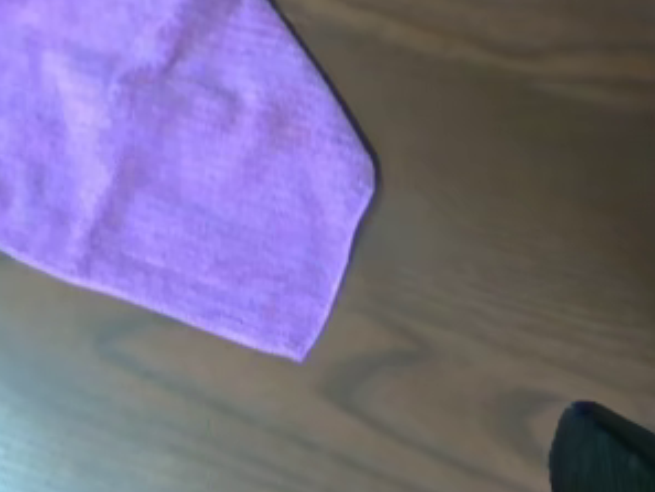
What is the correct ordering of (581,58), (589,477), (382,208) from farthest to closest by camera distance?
(581,58) > (382,208) > (589,477)

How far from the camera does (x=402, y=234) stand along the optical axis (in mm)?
438

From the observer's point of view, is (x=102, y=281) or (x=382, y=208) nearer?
(x=102, y=281)

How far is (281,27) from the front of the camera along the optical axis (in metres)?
0.44

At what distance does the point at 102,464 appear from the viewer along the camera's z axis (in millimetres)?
392

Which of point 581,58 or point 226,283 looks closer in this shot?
point 226,283

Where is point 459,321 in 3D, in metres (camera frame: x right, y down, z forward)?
(0.073, 0.042, 0.433)

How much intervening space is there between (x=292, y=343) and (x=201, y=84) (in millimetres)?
163

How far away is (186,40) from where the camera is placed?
42.4 centimetres

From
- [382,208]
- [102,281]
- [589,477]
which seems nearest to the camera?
[589,477]

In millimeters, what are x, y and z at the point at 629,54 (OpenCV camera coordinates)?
(185, -121, 477)

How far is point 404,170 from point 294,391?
0.480 feet

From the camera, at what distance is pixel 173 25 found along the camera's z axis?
0.42m

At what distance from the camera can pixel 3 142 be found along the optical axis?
410mm

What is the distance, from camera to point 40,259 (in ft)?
1.33

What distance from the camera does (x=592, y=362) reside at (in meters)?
0.44

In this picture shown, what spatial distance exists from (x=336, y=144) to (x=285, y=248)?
6.9 centimetres

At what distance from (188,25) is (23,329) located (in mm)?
208

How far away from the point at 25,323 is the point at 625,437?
37.4 centimetres

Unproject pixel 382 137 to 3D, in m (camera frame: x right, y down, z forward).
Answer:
(0.032, -0.066, 0.447)

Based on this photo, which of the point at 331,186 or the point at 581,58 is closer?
the point at 331,186

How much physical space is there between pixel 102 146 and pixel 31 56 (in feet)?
0.24

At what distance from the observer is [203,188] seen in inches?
16.62
